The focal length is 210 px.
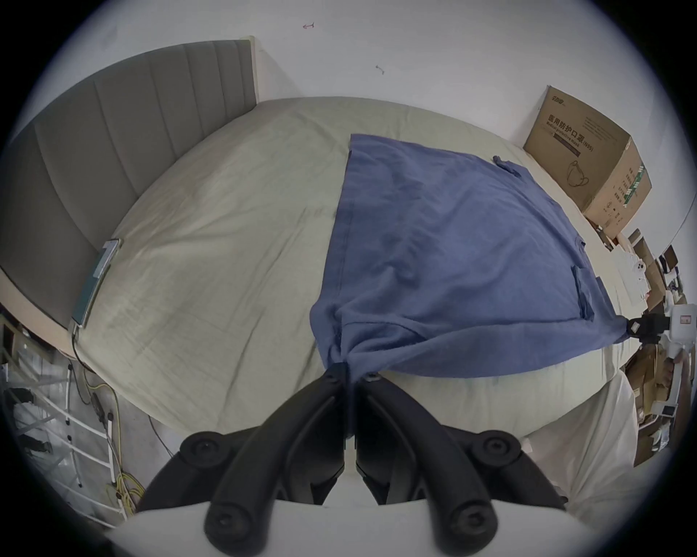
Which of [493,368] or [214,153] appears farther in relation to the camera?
[214,153]

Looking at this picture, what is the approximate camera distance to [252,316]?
171 millimetres

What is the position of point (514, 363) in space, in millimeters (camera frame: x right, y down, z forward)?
(171, 87, 157)

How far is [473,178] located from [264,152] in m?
0.424

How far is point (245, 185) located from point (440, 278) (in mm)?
307

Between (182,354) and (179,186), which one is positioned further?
(179,186)

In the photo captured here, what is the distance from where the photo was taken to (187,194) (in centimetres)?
26.9

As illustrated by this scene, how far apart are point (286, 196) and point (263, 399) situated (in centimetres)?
24.6

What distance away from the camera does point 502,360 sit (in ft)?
0.521

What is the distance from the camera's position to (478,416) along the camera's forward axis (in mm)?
135

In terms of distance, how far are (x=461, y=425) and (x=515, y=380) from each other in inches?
3.19

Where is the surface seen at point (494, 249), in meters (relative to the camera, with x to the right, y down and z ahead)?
(0.198, -0.041, 0.235)

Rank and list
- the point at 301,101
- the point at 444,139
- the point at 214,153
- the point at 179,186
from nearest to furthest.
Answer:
the point at 179,186 → the point at 214,153 → the point at 444,139 → the point at 301,101

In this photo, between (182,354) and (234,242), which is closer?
(182,354)

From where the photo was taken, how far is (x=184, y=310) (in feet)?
0.542

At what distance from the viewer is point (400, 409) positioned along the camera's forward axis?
6.4 centimetres

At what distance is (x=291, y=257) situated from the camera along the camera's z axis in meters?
0.209

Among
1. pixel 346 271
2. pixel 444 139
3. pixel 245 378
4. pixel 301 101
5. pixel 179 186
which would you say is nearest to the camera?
pixel 245 378

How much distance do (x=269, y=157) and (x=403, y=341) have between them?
38.1cm

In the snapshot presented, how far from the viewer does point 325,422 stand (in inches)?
2.64

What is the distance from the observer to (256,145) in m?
0.363

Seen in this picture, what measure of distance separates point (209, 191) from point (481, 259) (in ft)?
1.363

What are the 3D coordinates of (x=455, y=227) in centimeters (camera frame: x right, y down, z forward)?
(14.3, -7.1, 24.9)
